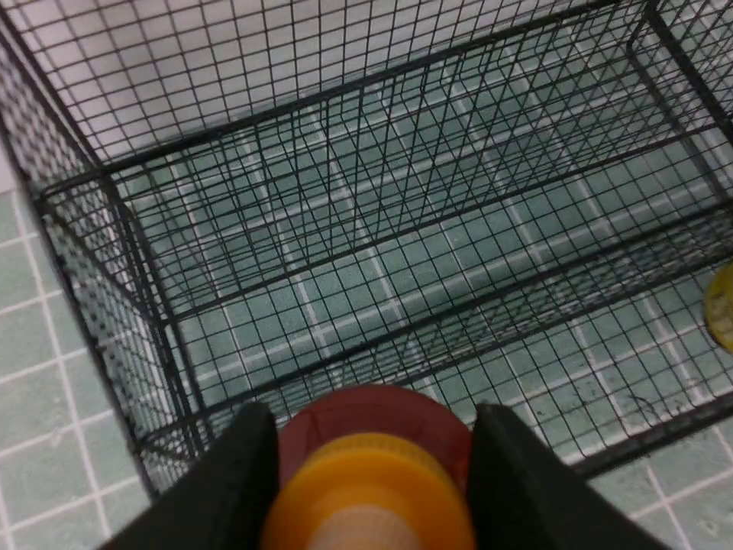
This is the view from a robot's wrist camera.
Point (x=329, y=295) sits 42cm from the camera.
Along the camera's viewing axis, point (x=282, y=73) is 38cm out.
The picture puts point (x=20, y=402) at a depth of 39cm.
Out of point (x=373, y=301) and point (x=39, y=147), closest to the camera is point (x=39, y=147).
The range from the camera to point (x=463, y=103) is 48cm.
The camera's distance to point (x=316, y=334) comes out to 41cm.
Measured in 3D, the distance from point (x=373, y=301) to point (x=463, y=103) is 16cm.
